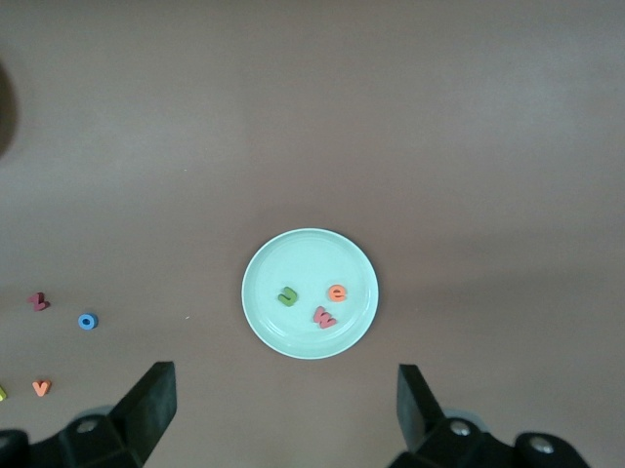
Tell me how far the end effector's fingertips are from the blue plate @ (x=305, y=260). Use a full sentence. The Euclidean distance from the gripper fingertips to the blue plate is 39.4 centimeters.
